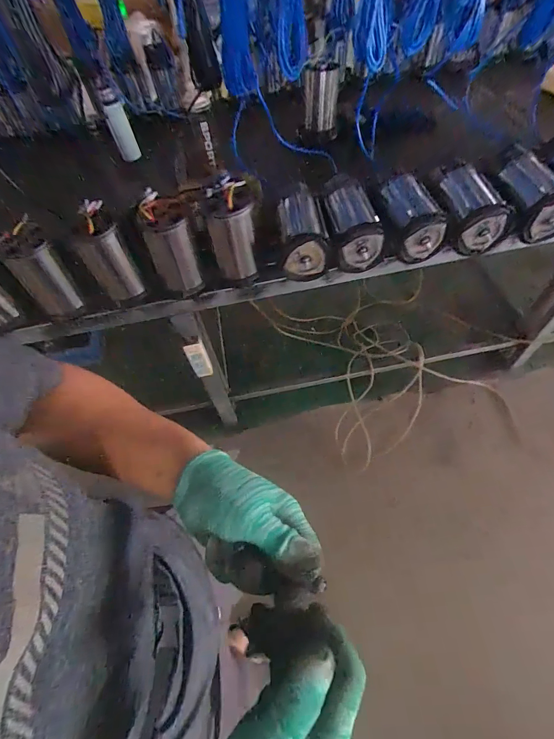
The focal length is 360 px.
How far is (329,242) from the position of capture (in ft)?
2.803

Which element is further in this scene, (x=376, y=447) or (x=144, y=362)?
(x=376, y=447)

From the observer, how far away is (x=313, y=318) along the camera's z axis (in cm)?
166.8

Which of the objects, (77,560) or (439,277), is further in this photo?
(439,277)

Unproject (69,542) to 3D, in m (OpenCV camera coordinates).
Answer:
(-0.148, 0.123, 0.257)

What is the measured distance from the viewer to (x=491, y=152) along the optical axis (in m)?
1.494

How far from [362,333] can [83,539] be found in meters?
1.577

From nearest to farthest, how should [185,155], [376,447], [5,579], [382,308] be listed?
[5,579] < [185,155] < [376,447] < [382,308]

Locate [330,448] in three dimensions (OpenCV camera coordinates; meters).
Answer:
(0.224, 0.333, 1.517)

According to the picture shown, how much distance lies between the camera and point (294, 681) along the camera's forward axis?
0.774 feet

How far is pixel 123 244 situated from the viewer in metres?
0.804

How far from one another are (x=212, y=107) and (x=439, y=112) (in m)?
0.882

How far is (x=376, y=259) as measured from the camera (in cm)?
89.6

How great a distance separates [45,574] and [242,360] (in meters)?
1.369

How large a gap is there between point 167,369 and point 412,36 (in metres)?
1.153

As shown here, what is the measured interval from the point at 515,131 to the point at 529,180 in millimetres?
800

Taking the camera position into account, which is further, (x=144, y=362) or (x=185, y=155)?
(x=185, y=155)

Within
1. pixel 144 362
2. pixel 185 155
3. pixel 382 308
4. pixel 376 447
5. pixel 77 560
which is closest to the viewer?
pixel 77 560

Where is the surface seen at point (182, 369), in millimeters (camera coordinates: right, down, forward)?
(-294, -1, 1119)

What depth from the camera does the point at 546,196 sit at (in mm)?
843

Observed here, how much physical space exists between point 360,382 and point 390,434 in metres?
0.242

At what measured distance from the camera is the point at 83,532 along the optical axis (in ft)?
0.902

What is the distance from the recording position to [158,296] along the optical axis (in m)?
0.913
